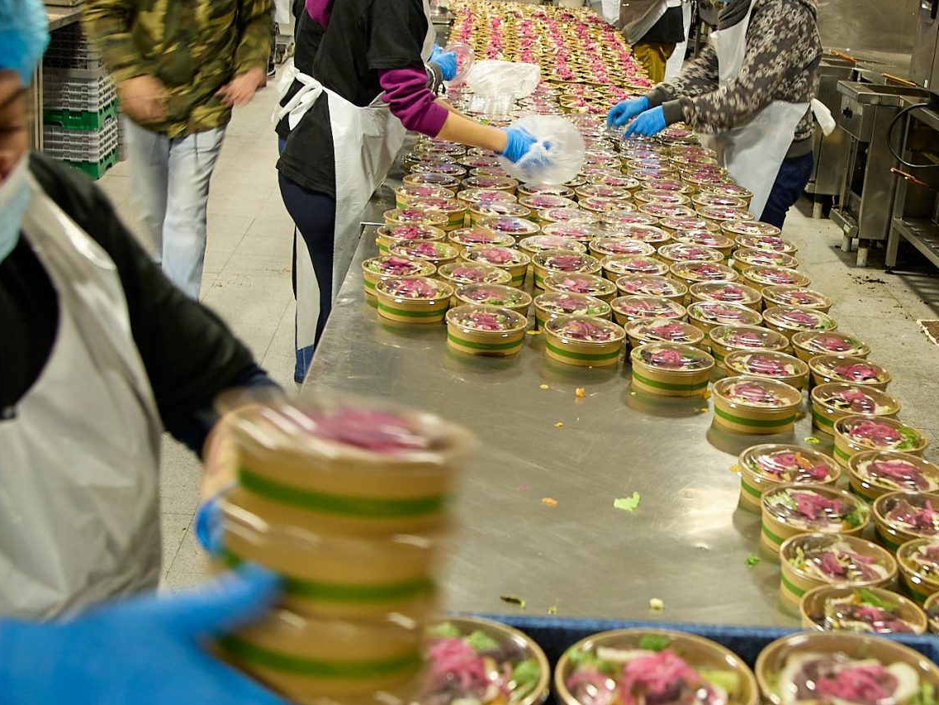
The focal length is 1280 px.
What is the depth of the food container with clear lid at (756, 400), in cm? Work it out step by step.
Edges: (709, 403), (804, 403)
Actual size ≈ 17.0 cm
Size in the image = 804 - 709 = 95 px
Depth = focal length · actual size / size in the image = 1280 · 17.0 / 95 = 229.1 cm
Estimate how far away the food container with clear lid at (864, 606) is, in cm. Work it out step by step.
Edges: (800, 604), (924, 613)
Actual size ≈ 16.2 cm
Size in the image = √((924 - 800)² + (613 - 604)²) = 124 px
Depth = focal length · actual size / size in the image = 1280 · 16.2 / 124 = 167.2 cm
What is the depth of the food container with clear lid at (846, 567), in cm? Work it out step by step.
Edges: (780, 585), (896, 562)
Actual size ≈ 16.5 cm
Size in the image = √((896 - 780)² + (585 - 562)²) = 118 px
Depth = focal length · actual size / size in the image = 1280 · 16.5 / 118 = 179.0 cm
